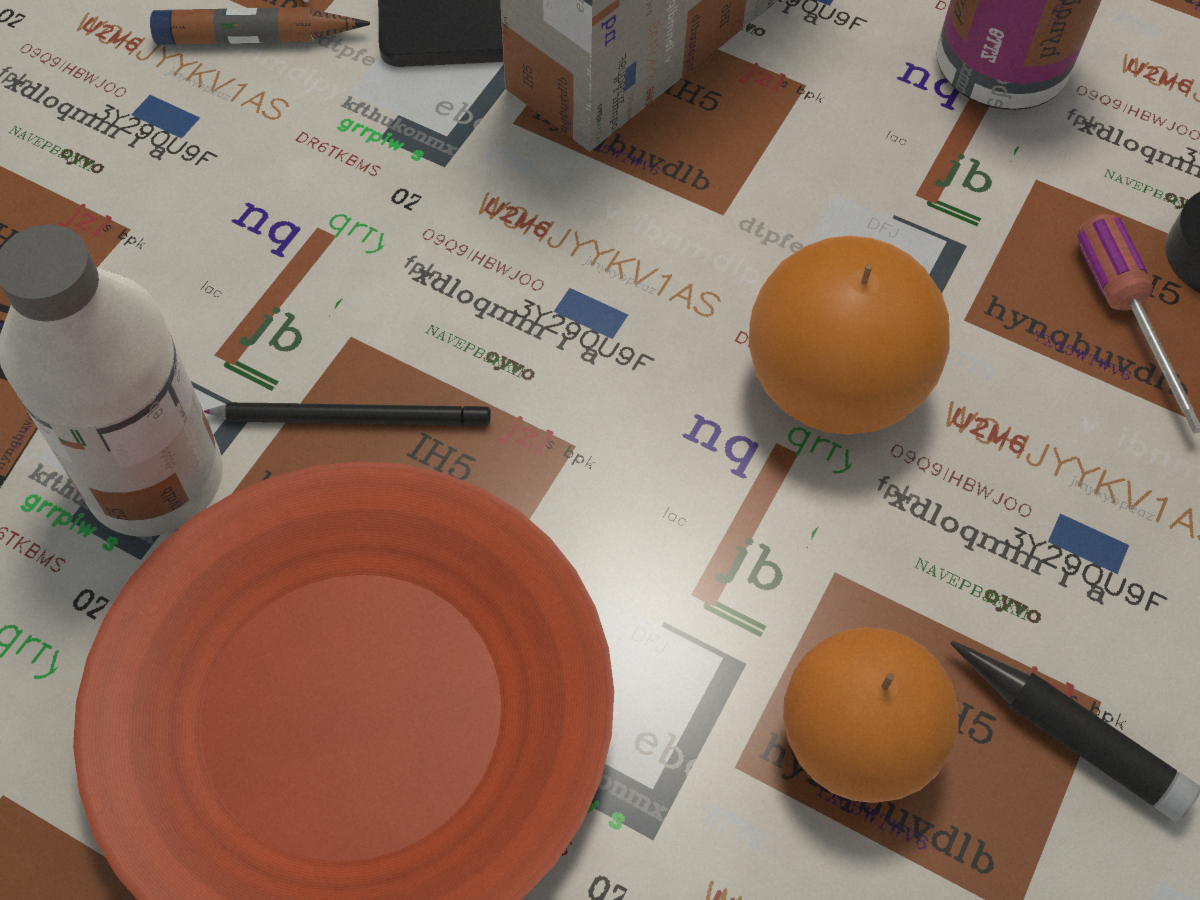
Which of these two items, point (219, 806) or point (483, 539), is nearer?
point (219, 806)

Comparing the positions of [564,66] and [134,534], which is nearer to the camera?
[134,534]

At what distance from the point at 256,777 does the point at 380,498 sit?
0.118 meters

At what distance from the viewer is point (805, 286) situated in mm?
577

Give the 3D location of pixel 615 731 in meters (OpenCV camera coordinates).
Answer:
(0.006, 0.107, 0.560)

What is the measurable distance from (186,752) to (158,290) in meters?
0.218

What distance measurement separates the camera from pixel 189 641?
0.565 meters

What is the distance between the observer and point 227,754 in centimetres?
54.9

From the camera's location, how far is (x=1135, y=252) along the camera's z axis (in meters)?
0.651

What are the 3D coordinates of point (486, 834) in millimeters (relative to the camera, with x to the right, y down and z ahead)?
(-41, 139, 530)

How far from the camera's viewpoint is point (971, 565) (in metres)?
0.597

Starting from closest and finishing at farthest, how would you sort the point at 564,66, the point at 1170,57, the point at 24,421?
the point at 24,421 → the point at 564,66 → the point at 1170,57

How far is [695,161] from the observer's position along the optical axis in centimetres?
69.7

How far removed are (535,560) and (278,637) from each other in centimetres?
10.4

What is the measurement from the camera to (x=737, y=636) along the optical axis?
580 millimetres

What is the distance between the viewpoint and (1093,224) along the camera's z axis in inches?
25.96

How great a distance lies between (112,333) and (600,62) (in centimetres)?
26.1
